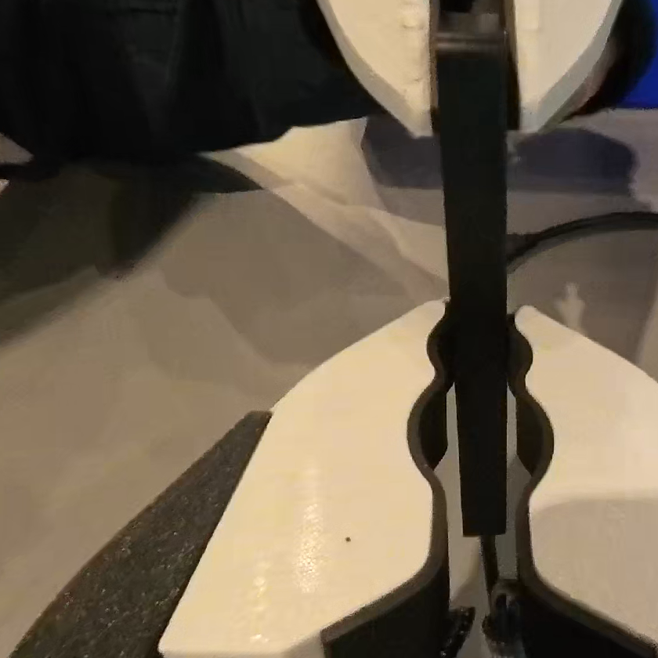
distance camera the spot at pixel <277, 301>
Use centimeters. 31.5
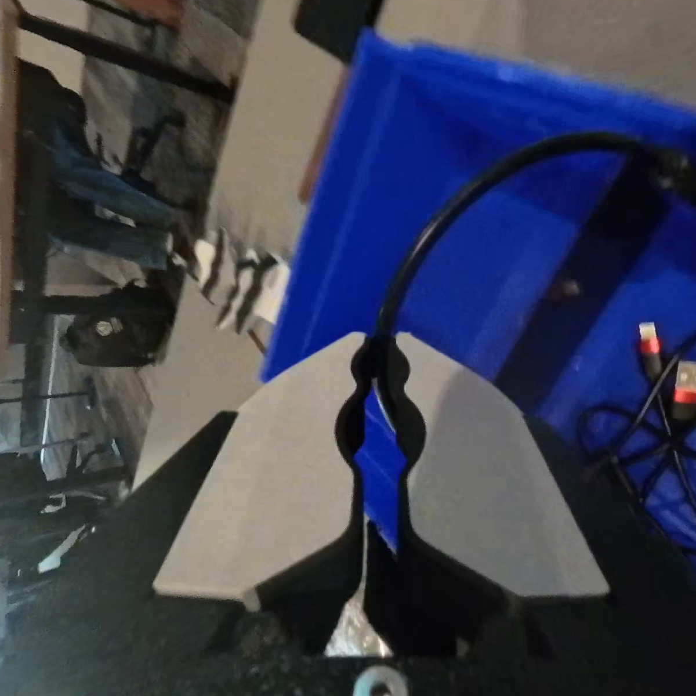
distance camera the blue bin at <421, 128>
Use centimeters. 28.0
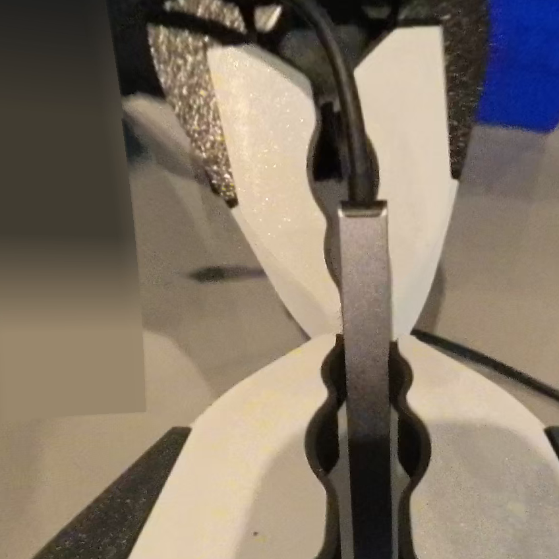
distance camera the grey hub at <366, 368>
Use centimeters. 11.4
